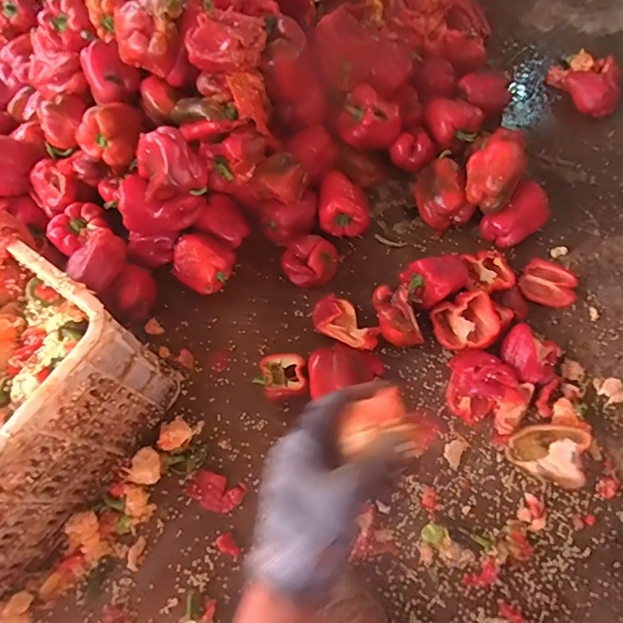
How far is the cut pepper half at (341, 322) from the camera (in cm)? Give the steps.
Opposite edges: (312, 310), (377, 341)
Physical span ~ 12.0 cm
Span in the image = sqrt((377 - 312)**2 + (341 - 310)**2) = 72 px
Focal length ~ 460 px
Distance from the camera = focal length * physical span / span in the image = 460 * 12.0 / 72 = 76.7 cm
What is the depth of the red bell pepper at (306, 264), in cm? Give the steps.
Opposite edges: (281, 260), (339, 260)
Physical span ~ 10.0 cm
Span in the image = 339 - 281 = 58 px
Distance from the camera = focal length * physical span / span in the image = 460 * 10.0 / 58 = 79.3 cm
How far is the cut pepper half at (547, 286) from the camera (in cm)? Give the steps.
Opposite edges: (518, 278), (576, 297)
Physical span ~ 10.4 cm
Span in the image = sqrt((576 - 518)**2 + (297 - 278)**2) = 61 px
Distance from the camera = focal length * physical span / span in the image = 460 * 10.4 / 61 = 78.4 cm
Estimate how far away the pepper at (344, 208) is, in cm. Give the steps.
Opposite edges: (339, 171), (339, 237)
Physical span ~ 12.0 cm
Span in the image = 237 - 171 = 66 px
Distance from the camera = focal length * physical span / span in the image = 460 * 12.0 / 66 = 83.6 cm
